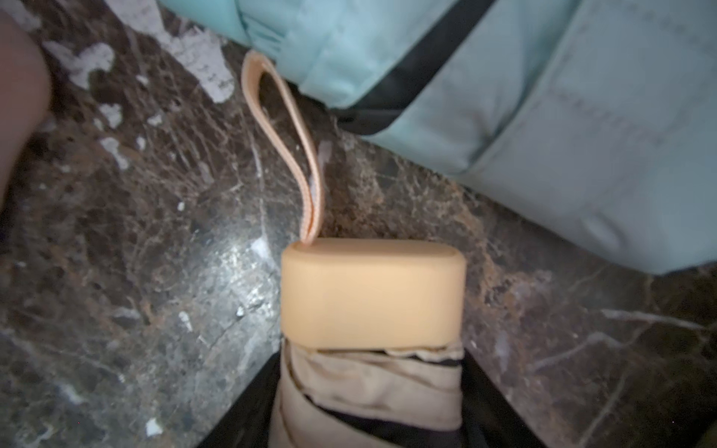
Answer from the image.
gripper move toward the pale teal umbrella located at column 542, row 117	Right: 1.3 inches, up: 3.3 inches, back: 0.2 inches
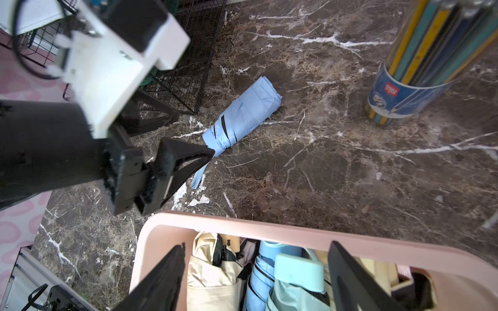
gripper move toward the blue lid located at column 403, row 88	Right: 6.2 inches, up: 2.6 inches, forward: 5.1 inches
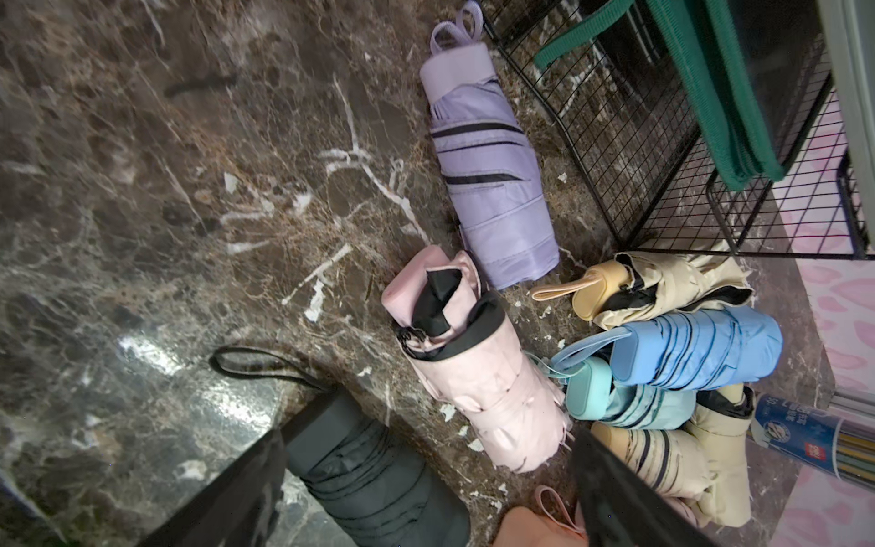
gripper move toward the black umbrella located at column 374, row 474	Left: 1.3 inches, down: 4.3 inches, forward: 2.3 inches
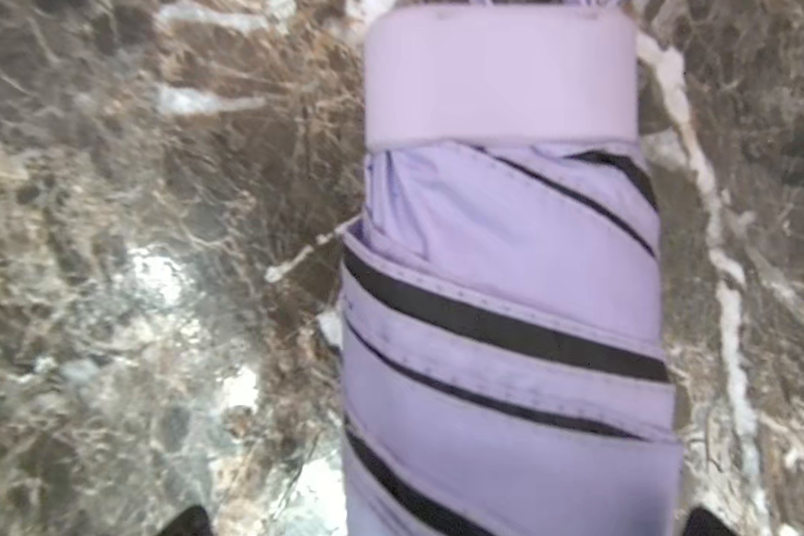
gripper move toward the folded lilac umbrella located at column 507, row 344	Right: 0.4 inches, up: 1.3 inches, forward: 0.4 inches
